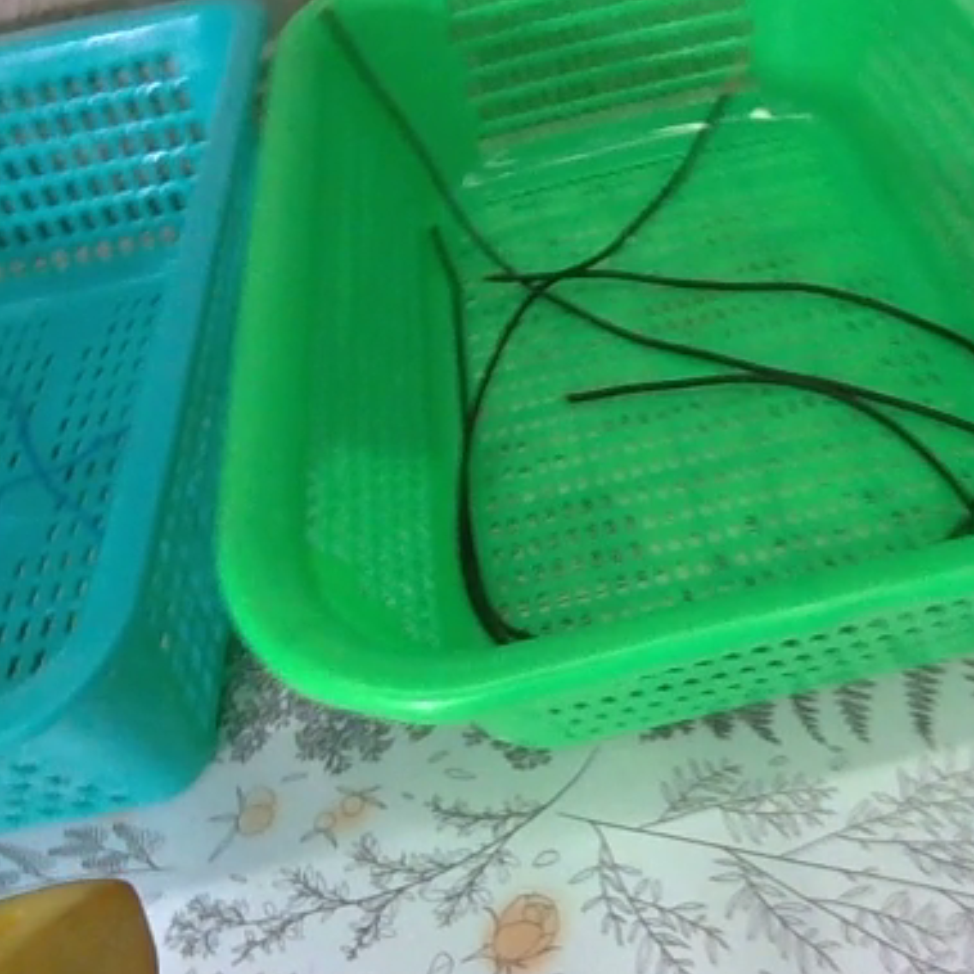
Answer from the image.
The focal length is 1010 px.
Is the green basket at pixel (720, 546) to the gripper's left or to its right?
right

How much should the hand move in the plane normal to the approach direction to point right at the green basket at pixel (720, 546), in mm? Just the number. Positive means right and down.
(28, 70)

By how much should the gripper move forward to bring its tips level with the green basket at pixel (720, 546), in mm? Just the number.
233

